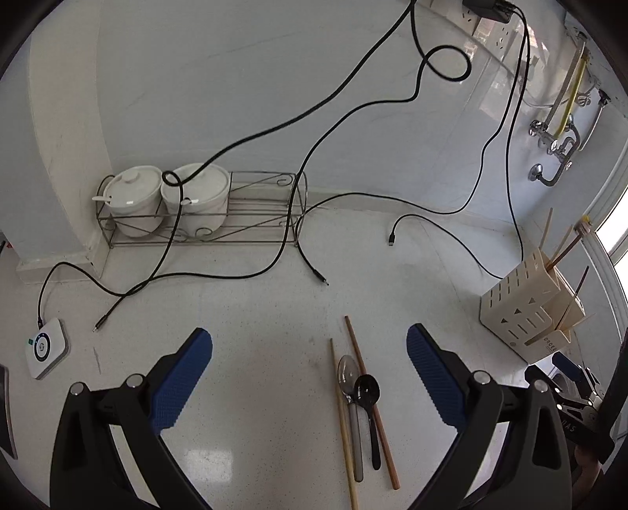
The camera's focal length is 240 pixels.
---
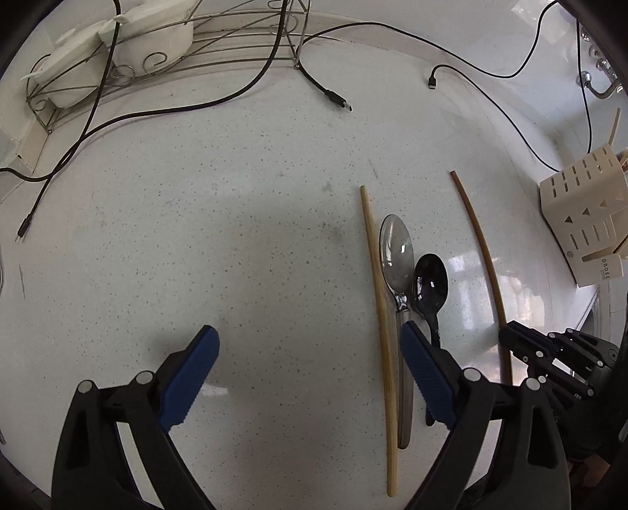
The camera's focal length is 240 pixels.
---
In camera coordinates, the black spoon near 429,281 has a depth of 0.142 m.
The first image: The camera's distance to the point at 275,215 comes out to 0.400 m.
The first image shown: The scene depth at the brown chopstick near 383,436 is 0.226 m.
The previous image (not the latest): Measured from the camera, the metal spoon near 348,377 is 0.259 m away.
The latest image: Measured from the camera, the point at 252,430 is 0.116 m away.
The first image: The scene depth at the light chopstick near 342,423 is 0.231 m.
